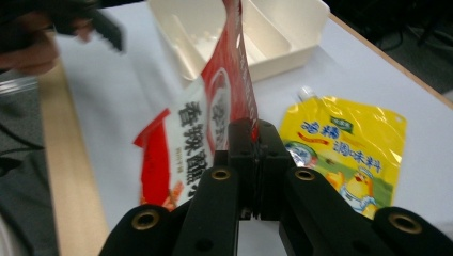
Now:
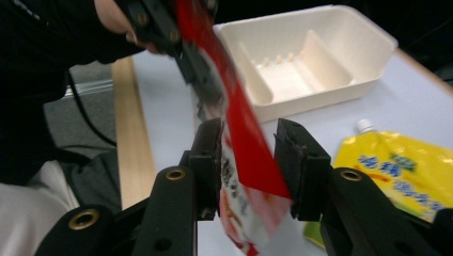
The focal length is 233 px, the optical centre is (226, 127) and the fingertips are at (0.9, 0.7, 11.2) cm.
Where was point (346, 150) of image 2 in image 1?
[290, 119]
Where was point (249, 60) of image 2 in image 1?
[185, 33]
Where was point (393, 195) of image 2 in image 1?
[332, 157]
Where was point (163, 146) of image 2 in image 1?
[100, 143]
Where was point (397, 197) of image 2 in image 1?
[336, 158]
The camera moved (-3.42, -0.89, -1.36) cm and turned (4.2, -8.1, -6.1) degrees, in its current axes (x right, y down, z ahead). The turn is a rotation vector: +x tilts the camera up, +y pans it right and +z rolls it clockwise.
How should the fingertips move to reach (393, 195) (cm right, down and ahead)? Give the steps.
Same point in image 1: (332, 157)
Lens distortion: small
Without the rotation = (332, 157) rotated by (-4.2, 8.1, 6.1) degrees = (371, 192)
Disparity in x = 371 - 393 = -22 px
Pixels from centre = 371 - 226 = 145 px
Depth = (focal length × move right - pixels from centre × move ahead) / disparity = (233 × (-3.42) - 145 × (-1.36)) / (-22) = (-796.86 - (-197.2)) / (-22) = -599.66 / (-22) = 27.3 cm
Right of the camera ≈ 19.9 cm
Down from the camera ≈ 8.1 cm
From the fingertips = (right, down, depth) - fingertips = (19.9, 8.1, 27.3) - (0.9, 0.7, 11.2) = (19.0, 7.4, 16.1) cm
Between the fingers? no
